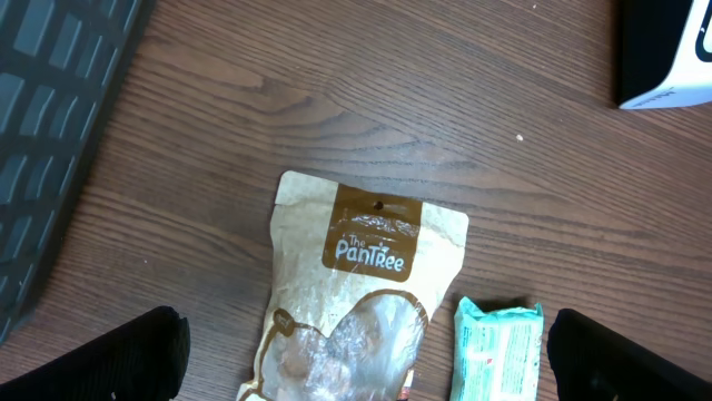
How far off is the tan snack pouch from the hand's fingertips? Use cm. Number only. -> 17
